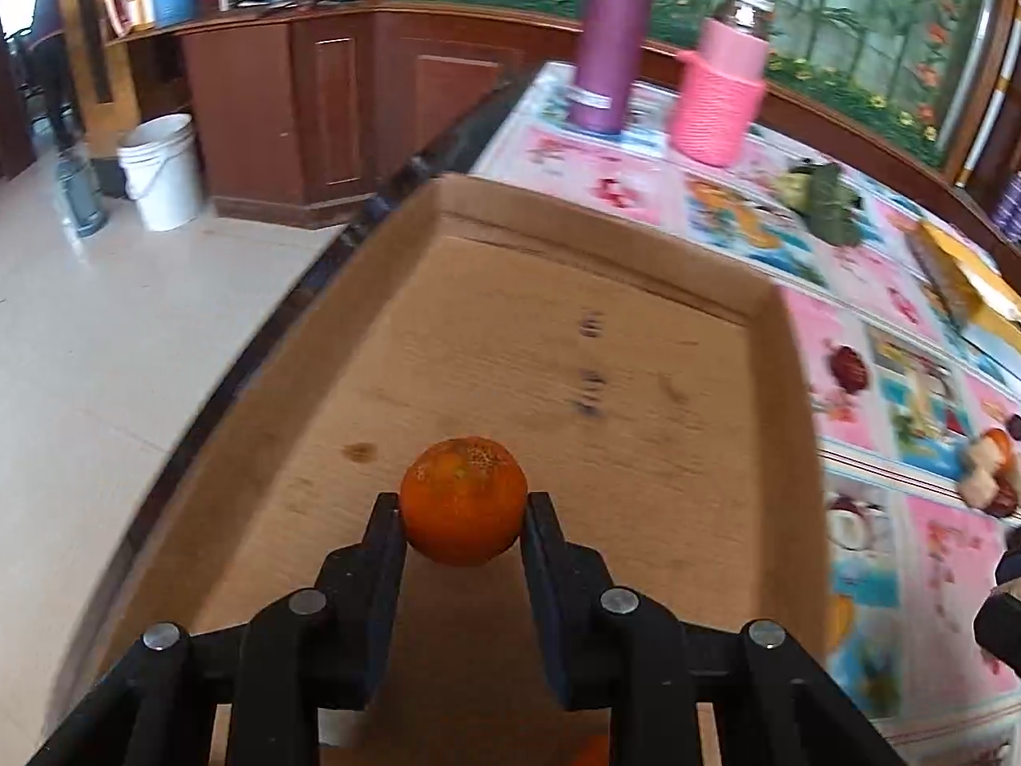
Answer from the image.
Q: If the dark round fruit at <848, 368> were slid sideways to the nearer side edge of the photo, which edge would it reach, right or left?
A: right
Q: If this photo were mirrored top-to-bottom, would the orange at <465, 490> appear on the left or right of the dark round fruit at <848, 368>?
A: left
